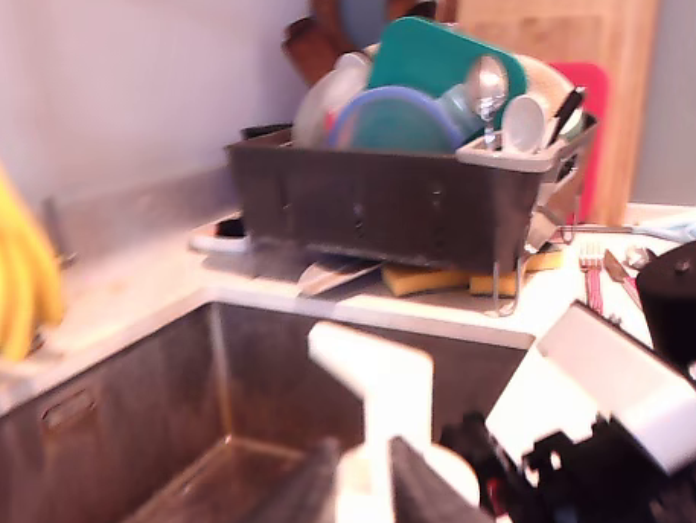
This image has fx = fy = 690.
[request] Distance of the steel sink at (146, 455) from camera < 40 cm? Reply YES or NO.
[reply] NO
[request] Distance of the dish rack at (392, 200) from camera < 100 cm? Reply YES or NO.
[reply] YES
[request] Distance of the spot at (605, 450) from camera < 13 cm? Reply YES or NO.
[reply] NO
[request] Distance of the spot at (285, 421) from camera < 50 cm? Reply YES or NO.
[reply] NO
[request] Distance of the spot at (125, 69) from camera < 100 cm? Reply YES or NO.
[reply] YES
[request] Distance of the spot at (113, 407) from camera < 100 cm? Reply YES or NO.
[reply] YES
